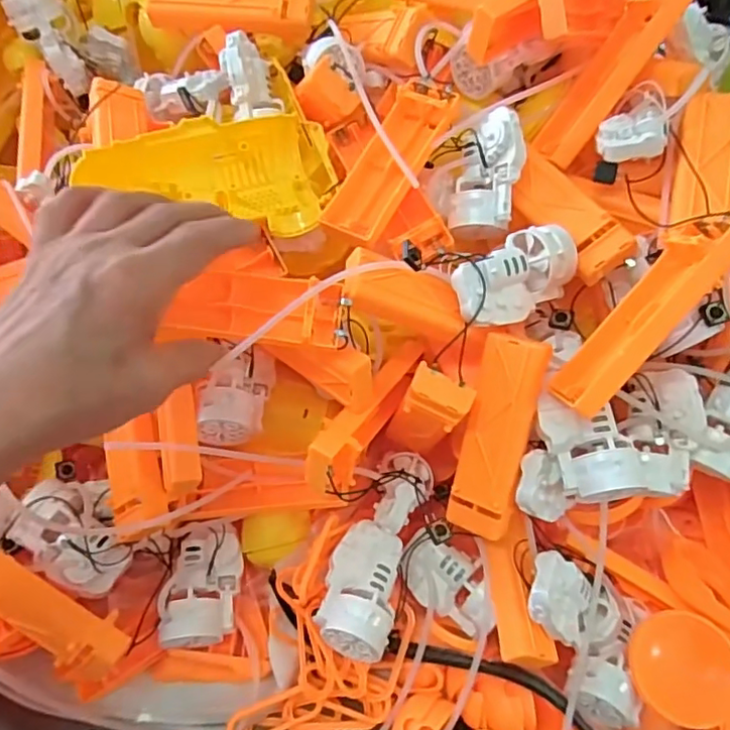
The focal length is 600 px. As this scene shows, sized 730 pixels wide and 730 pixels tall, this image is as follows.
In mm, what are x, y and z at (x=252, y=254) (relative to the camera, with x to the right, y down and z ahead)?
(-65, -64, 345)

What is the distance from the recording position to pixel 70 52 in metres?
0.432

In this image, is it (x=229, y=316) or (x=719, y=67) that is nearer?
(x=229, y=316)

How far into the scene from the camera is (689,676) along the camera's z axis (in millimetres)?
315

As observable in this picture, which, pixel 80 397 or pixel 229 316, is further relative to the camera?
pixel 229 316

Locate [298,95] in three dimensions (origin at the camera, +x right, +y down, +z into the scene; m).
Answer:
(-0.042, -0.170, 0.377)

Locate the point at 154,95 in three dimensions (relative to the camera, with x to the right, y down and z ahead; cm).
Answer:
(-14.5, -18.6, 41.2)

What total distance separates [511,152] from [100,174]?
0.224m

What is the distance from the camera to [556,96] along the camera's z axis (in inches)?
14.82

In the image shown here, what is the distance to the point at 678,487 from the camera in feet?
1.024

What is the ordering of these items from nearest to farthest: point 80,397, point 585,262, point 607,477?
point 80,397 → point 607,477 → point 585,262

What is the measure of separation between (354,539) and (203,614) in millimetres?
94

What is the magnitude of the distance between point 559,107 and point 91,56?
356mm

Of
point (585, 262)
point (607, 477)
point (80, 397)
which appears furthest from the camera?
point (585, 262)

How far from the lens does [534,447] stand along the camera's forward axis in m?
0.326

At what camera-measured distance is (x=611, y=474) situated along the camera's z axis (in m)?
0.295

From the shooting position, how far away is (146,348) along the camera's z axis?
23.2 centimetres

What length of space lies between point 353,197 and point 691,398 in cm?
21.5

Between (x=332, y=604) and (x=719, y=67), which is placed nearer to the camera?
(x=332, y=604)

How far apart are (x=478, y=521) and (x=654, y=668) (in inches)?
4.66

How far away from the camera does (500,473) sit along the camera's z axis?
0.318 m

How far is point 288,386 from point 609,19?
0.299m

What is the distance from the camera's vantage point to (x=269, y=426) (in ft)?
1.195
